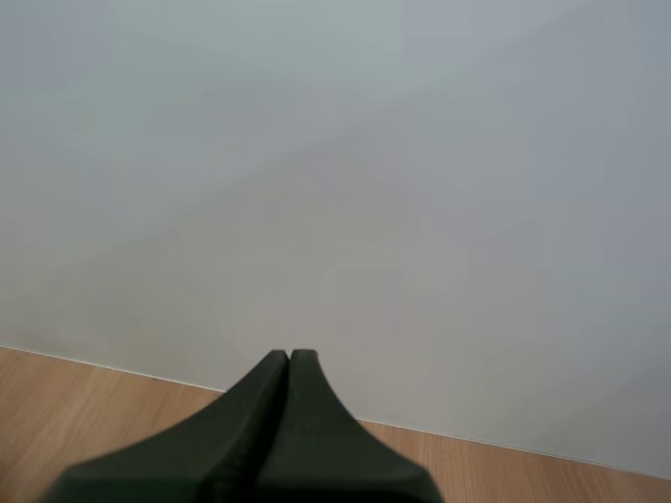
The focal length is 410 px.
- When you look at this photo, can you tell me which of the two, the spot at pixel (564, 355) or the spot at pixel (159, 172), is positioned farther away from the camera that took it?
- the spot at pixel (564, 355)
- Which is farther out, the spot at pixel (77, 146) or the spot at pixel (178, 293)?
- the spot at pixel (178, 293)
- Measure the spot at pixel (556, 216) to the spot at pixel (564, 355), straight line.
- 142 millimeters
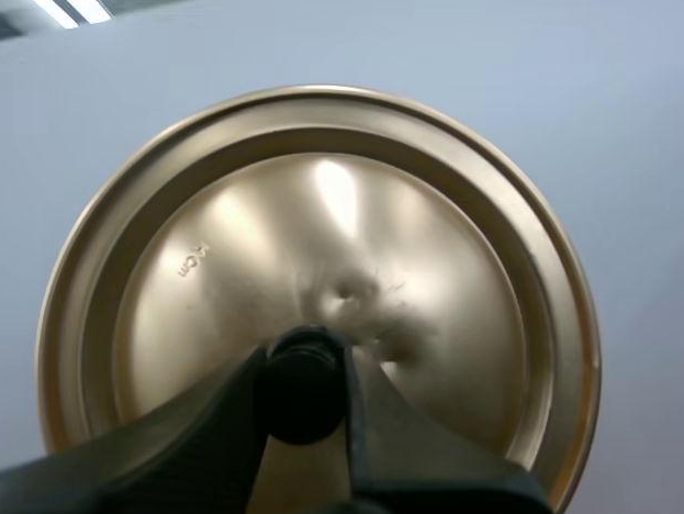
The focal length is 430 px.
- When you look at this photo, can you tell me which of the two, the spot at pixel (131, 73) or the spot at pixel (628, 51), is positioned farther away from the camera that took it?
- the spot at pixel (628, 51)
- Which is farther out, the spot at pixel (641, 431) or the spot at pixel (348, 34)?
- the spot at pixel (641, 431)
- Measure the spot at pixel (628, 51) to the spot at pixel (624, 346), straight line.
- 311 millimeters
